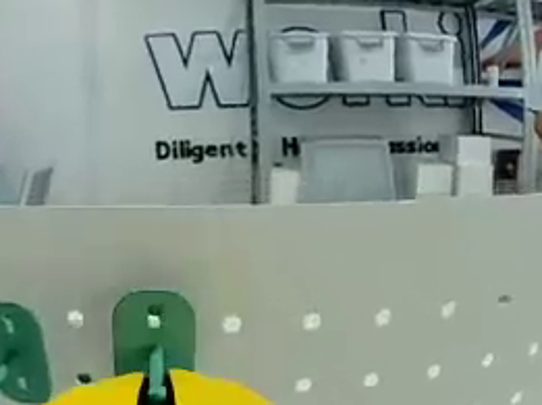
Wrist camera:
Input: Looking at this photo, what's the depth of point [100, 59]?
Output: Depth: 234.6 cm.
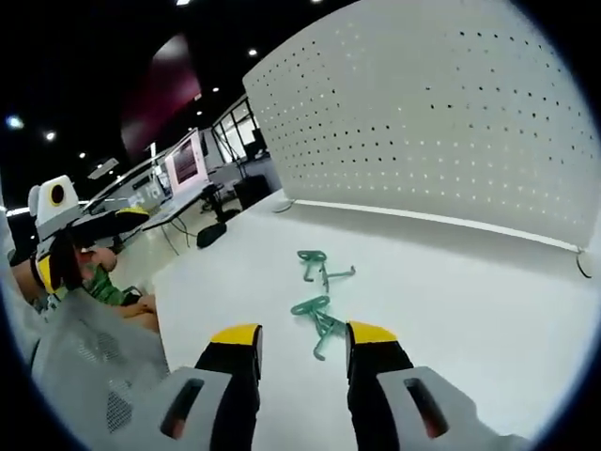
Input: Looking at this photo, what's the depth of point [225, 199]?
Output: Depth: 441.4 cm.
